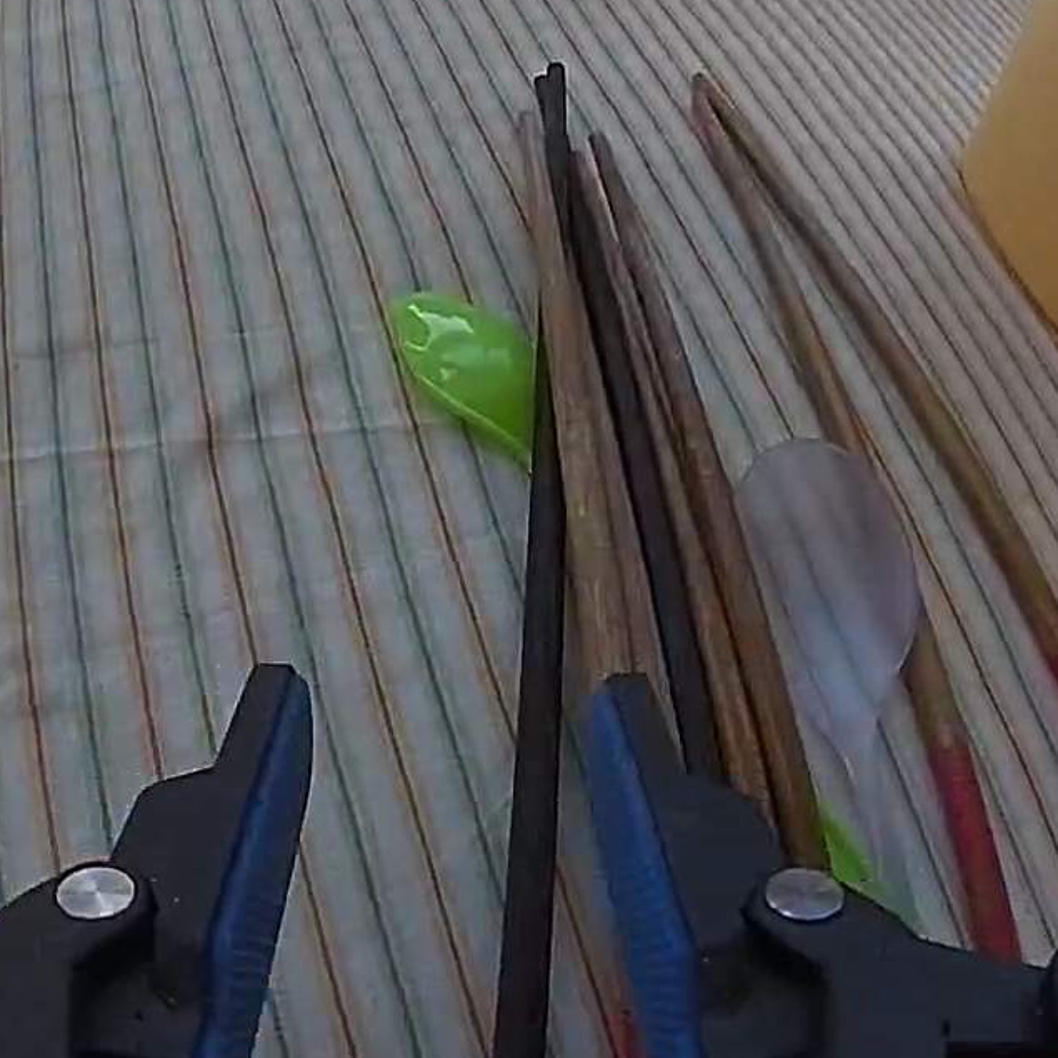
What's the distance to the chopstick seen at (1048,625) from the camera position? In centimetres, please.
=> 18.1 cm
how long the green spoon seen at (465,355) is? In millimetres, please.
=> 35 mm
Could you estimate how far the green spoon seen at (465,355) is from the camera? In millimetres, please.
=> 194 mm
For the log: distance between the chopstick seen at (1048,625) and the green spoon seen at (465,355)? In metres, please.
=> 0.131 m
